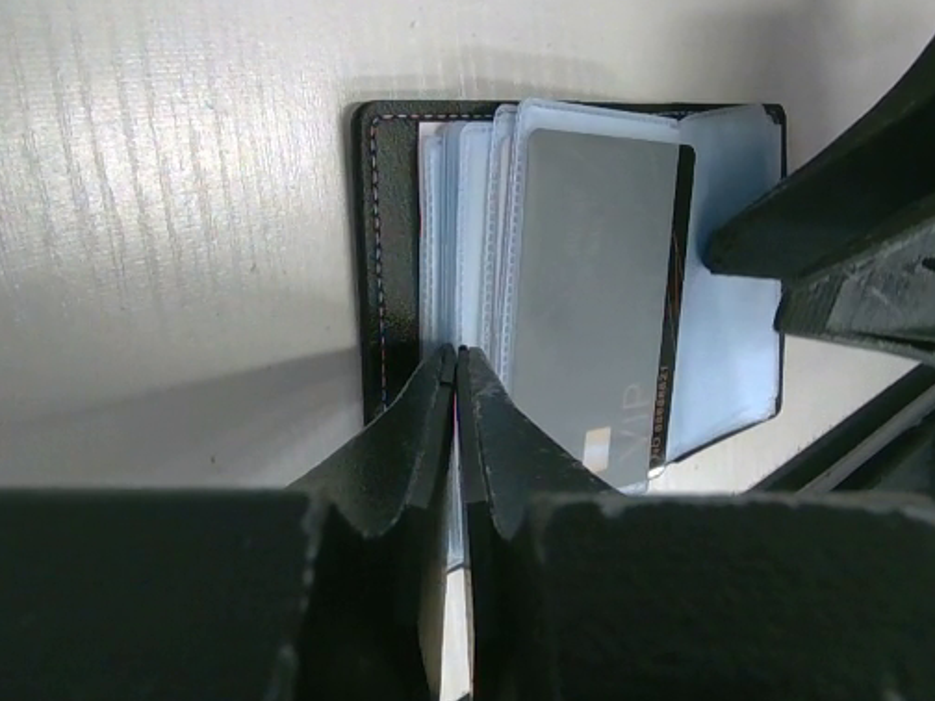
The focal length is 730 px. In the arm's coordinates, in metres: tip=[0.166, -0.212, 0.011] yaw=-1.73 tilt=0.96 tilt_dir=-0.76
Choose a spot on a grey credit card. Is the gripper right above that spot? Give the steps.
Grey credit card: pixel (607, 201)
Going straight down, the gripper lands at: (442, 359)
Offset right in the image: about 0.035 m
Offset up in the image: about 0.032 m
Image right, in the arm's axes = (cos(yaw), sin(yaw)) = (cos(-1.73), sin(-1.73)) = (-0.159, -0.987)
Image up, in the arm's axes = (-sin(yaw), cos(yaw)) = (0.987, -0.159)
Move = offset right * image right + offset up * image up = 0.035 * (-0.159, -0.987) + 0.032 * (0.987, -0.159) = (0.026, -0.040) m
Target = tip + move = (0.166, -0.212) + (0.026, -0.040) = (0.192, -0.252) m
Distance to move = sqrt(0.026^2 + (-0.040)^2) = 0.048 m
Lined up (within 0.02 m)? 0.048 >= 0.02, so no
